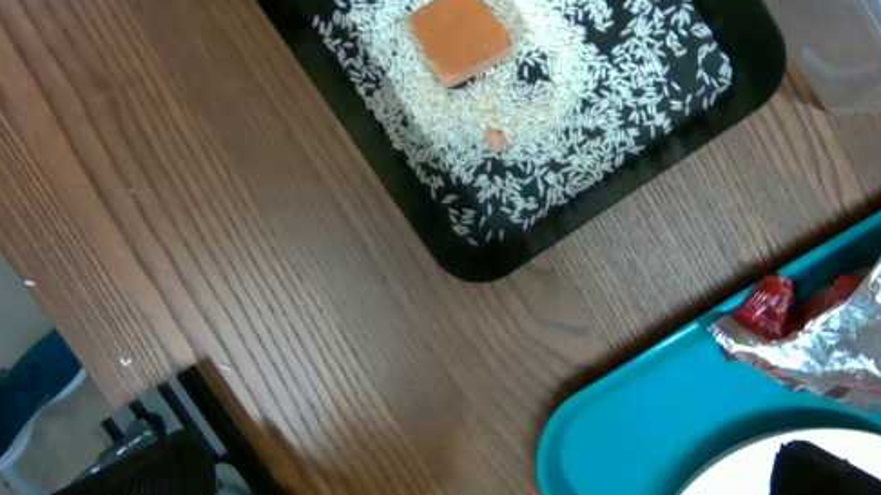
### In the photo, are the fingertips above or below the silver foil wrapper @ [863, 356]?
below

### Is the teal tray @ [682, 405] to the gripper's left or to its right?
right

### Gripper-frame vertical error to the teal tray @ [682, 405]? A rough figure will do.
down: 0.15 meters

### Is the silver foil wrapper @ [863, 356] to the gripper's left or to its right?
right

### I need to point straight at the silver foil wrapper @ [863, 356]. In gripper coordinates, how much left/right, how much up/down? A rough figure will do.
right: 0.19 meters and down: 0.10 meters

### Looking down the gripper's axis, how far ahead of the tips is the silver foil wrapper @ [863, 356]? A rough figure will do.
0.17 meters

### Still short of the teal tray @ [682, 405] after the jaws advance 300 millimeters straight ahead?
no

